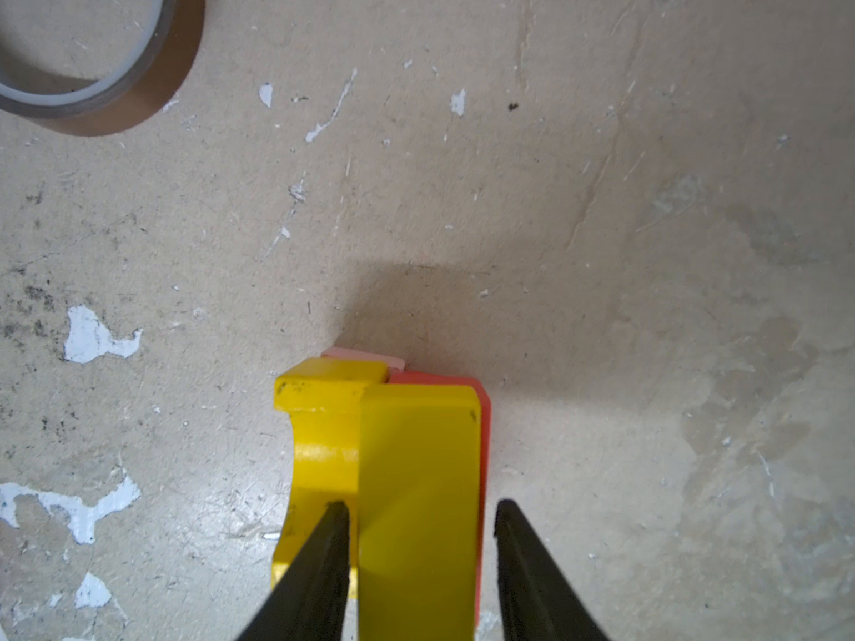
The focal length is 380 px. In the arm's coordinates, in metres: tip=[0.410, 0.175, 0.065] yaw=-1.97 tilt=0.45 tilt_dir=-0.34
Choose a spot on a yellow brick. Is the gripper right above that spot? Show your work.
Yellow brick: pixel (418, 453)
Where the gripper would land: (415, 525)
Offset right in the image ≈ 0.001 m
Offset up in the image ≈ 0.021 m
Image right, in the arm's axes = (cos(yaw), sin(yaw)) = (cos(-1.97), sin(-1.97)) = (-0.389, -0.921)
Image up, in the arm's axes = (-sin(yaw), cos(yaw)) = (0.921, -0.389)
Move = offset right × image right + offset up × image up = 0.001 × (-0.389, -0.921) + 0.021 × (0.921, -0.389) = (0.019, -0.009) m
Goal = tip + move = (0.410, 0.175) + (0.019, -0.009) = (0.429, 0.166) m
Length of the move = √(0.019² + (-0.009)²) = 0.021 m
Lined up (within 0.02 m)? 0.021 ≥ 0.02, so no
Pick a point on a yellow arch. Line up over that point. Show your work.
Yellow arch: pixel (318, 435)
Where the gripper would land: (415, 525)
Offset right in the image ≈ -0.030 m
Offset up in the image ≈ 0.015 m
Image right, in the arm's axes = (cos(yaw), sin(yaw)) = (cos(-1.97), sin(-1.97)) = (-0.389, -0.921)
Image up, in the arm's axes = (-sin(yaw), cos(yaw)) = (0.921, -0.389)
Move = offset right × image right + offset up × image up = -0.030 × (-0.389, -0.921) + 0.015 × (0.921, -0.389) = (0.025, 0.022) m
Goal = tip + move = (0.410, 0.175) + (0.025, 0.022) = (0.435, 0.197) m
Length of the move = √(0.025² + 0.022²) = 0.033 m
Lined up before the move (within 0.02 m)? 0.033 ≥ 0.02, so no
